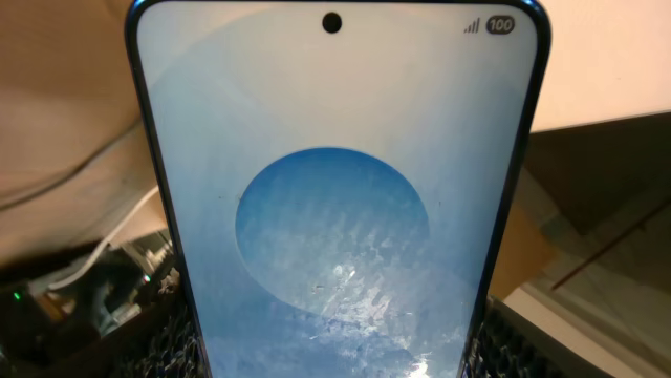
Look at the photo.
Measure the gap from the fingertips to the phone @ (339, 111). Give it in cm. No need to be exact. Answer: The gap between the jaw tips and the phone @ (339, 111) is about 6 cm.
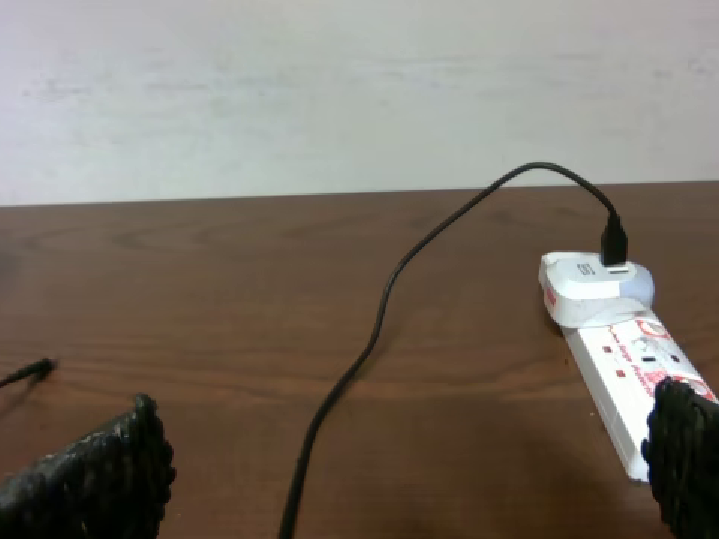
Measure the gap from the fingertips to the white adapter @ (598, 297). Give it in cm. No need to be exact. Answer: The gap between the jaw tips and the white adapter @ (598, 297) is about 26 cm.
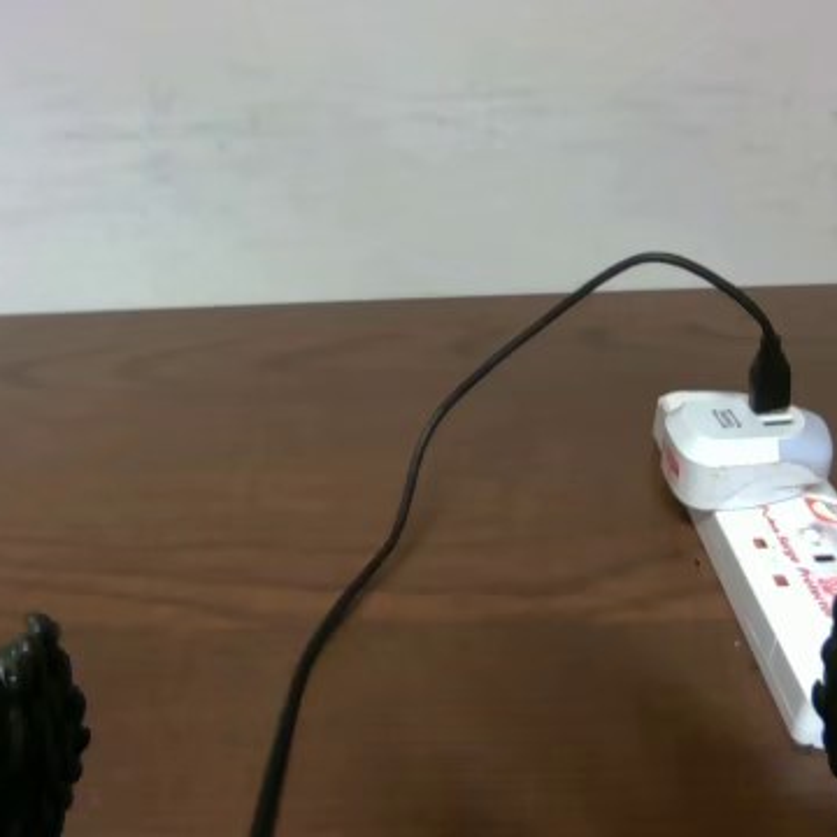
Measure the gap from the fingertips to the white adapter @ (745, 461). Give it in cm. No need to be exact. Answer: The gap between the jaw tips and the white adapter @ (745, 461) is about 26 cm.
